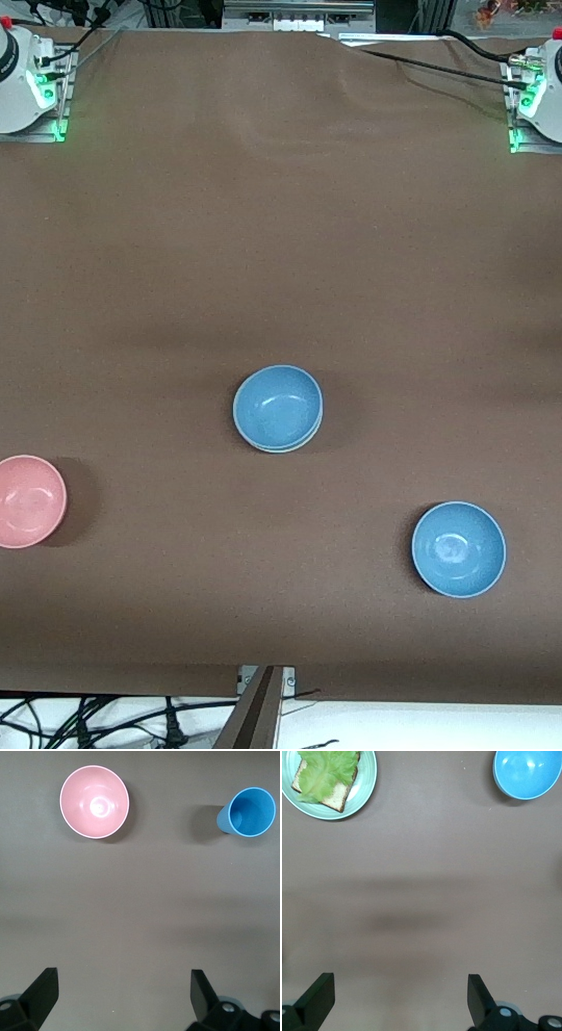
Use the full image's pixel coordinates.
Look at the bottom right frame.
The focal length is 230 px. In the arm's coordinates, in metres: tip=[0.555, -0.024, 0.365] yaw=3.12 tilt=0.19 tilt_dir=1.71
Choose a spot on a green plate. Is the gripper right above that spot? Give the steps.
Green plate: pixel (365, 786)
Spot straight below the gripper: (406, 877)
Gap right in the picture ≈ -0.078 m
Gap up in the picture ≈ 0.192 m
Picture right, in the arm's axes = (cos(yaw), sin(yaw)) = (cos(3.12), sin(3.12)) = (-1.000, 0.022)
Picture up, in the arm's axes = (-sin(yaw), cos(yaw)) = (-0.022, -1.000)
Move = gap right × picture right + gap up × picture up = -0.078 × (-1.000, 0.022) + 0.192 × (-0.022, -1.000) = (0.074, -0.194) m
New position = tip + move = (0.555, -0.024) + (0.074, -0.194) = (0.629, -0.218) m
Length of the move = √(0.074² + (-0.194)²) = 0.208 m
Lined up (within 0.02 m)? 0.208 ≥ 0.02, so no
